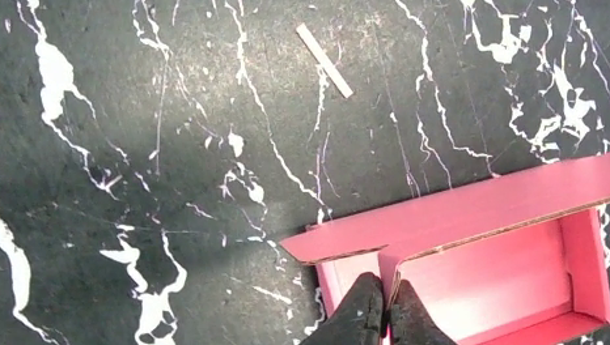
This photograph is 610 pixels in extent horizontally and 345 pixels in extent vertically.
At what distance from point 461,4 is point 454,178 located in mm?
80

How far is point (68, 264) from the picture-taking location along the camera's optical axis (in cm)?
23.1

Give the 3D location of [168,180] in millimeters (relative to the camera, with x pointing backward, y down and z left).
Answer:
(-236, 4, 53)

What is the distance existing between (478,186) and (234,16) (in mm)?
124

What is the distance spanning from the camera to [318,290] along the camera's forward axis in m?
0.252

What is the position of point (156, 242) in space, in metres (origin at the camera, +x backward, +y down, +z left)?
(-0.237, 0.029, 0.058)

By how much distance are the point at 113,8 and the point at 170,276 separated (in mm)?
105

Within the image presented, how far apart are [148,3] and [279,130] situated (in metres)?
0.068

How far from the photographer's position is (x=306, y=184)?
0.813 ft

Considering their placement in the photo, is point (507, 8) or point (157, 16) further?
point (507, 8)

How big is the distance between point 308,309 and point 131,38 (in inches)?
5.14

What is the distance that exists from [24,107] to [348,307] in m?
0.163

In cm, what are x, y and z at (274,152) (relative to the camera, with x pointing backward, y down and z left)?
(-24.4, -0.8, 1.2)

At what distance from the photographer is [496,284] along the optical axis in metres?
0.261

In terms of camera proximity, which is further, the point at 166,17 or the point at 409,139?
the point at 409,139

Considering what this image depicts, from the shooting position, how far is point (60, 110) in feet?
0.745

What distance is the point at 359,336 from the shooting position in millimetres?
97

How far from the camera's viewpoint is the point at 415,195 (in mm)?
260

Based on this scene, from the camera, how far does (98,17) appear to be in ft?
0.748

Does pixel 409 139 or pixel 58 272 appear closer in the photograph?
pixel 58 272

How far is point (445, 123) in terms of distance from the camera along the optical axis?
0.259 metres
